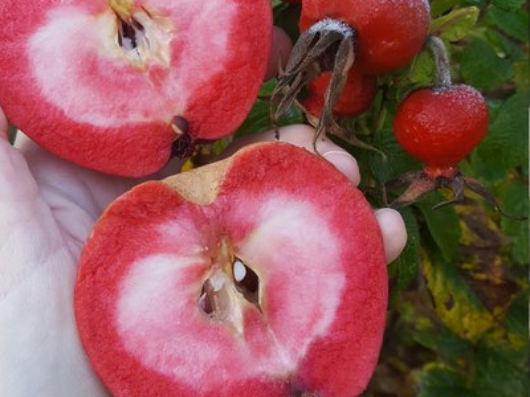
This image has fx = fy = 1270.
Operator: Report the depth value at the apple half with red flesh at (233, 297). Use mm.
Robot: 307 millimeters.
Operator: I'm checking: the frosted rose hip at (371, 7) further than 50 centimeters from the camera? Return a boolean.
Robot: False
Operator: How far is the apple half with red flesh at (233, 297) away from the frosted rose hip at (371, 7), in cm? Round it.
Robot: 8 centimeters.
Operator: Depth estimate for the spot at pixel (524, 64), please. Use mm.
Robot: 335 millimeters.
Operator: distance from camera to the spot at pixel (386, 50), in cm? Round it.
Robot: 28 centimeters.
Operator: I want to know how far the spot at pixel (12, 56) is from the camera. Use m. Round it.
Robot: 0.32 meters.
